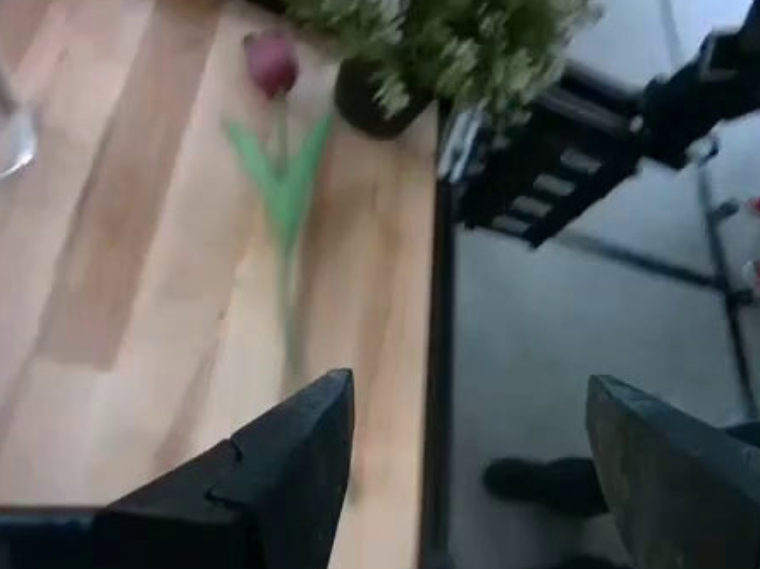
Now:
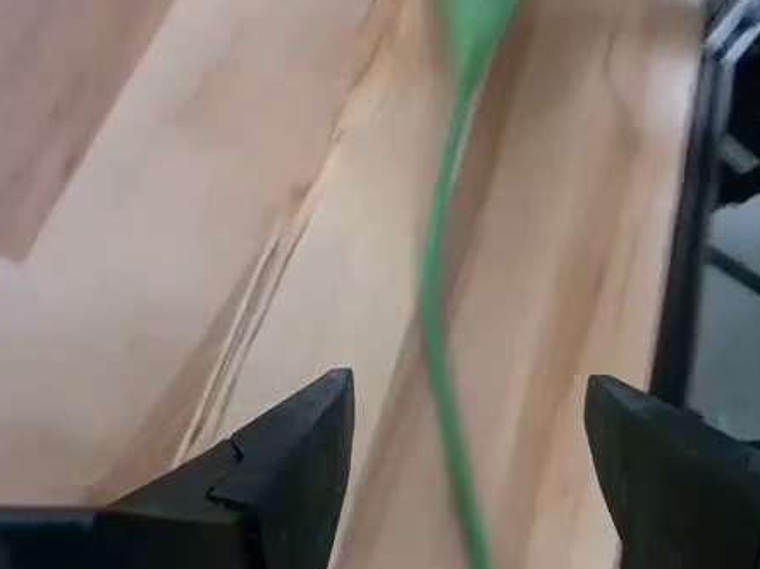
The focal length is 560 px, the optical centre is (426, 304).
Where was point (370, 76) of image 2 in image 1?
[244, 254]
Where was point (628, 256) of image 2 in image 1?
[401, 301]
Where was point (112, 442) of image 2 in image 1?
[165, 428]
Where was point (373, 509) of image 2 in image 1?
hidden
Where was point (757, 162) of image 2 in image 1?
[549, 206]
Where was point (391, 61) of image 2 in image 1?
[253, 243]
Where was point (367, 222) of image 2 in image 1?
[255, 319]
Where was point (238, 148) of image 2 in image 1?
[191, 302]
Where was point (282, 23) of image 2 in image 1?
[199, 243]
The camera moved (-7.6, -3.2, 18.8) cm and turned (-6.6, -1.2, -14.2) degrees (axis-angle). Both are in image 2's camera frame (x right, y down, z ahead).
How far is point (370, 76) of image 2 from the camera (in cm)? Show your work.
Match in image 1: (244, 254)
Lens distortion: small
Corrected for the turn = (244, 254) rotated by (6.6, 1.2, 14.2) degrees = (279, 146)
Shift in x = 279 − 370 = -91 px
Pixels from centre = 279 − 426 = -147 px
Depth = (focal length × move right − pixels from centre × move ahead) ÷ shift = (560 × (-7.6) − (-147) × 18.8) ÷ (-91) = (-4256 − (-2763.6)) ÷ (-91) = -1492.4 ÷ (-91) = 16.4 cm
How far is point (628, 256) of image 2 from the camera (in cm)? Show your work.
Match in image 1: (401, 301)
Lens distortion: small
Corrected for the turn = (401, 301) rotated by (6.6, 1.2, 14.2) degrees = (422, 232)
Shift in x = 422 − 628 = -206 px
Pixels from centre = 422 − 426 = -4 px
Depth = (focal length × move right − pixels from centre × move ahead) ÷ shift = (560 × (-7.6) − (-4) × 18.8) ÷ (-206) = (-4256 − (-75.2)) ÷ (-206) = -4180.8 ÷ (-206) = 20.3 cm
